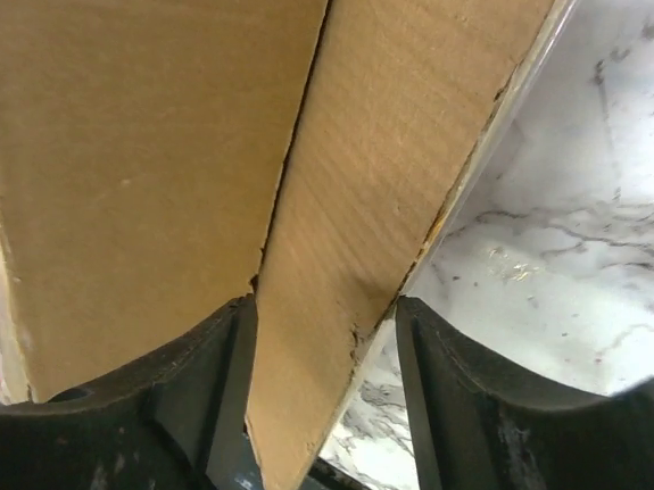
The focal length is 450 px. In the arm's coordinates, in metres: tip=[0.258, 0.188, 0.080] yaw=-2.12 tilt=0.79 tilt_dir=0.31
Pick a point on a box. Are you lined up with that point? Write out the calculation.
Box: pixel (140, 94)
Going straight down, the gripper lands at: (360, 285)
Error right in the picture ≈ -0.046 m
Error up in the picture ≈ 0.068 m
Picture right, in the arm's axes = (cos(yaw), sin(yaw)) = (cos(-2.12), sin(-2.12)) = (-0.522, -0.853)
Picture up, in the arm's axes = (-sin(yaw), cos(yaw)) = (0.853, -0.522)
Move = error right * picture right + error up * picture up = -0.046 * (-0.522, -0.853) + 0.068 * (0.853, -0.522) = (0.082, 0.004) m
Goal = tip + move = (0.258, 0.188) + (0.082, 0.004) = (0.340, 0.192) m
Length of the move = sqrt(0.082^2 + 0.004^2) = 0.082 m
Lined up (within 0.02 m)? 0.082 >= 0.02, so no
